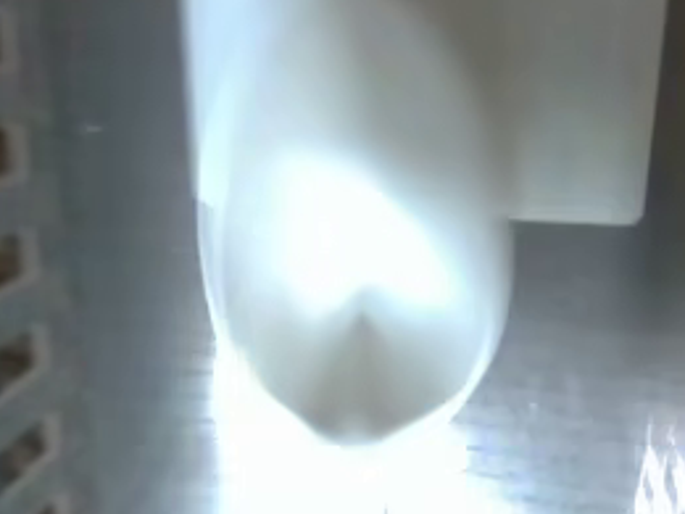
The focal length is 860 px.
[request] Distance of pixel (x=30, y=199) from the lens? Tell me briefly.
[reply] I'd estimate 4.6 in.
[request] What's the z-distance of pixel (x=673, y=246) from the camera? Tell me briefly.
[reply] Its depth is about 4.3 in.
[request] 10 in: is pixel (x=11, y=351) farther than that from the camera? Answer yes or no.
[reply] No.
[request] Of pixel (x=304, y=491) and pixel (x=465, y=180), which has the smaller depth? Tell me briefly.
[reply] That's pixel (x=465, y=180).
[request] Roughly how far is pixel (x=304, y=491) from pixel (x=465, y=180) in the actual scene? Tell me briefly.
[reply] About 2.2 in, straight-line.
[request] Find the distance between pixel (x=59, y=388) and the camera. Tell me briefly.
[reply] 5.0 in from the camera.
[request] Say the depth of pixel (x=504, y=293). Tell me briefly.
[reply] It's roughly 4.3 in from the lens.
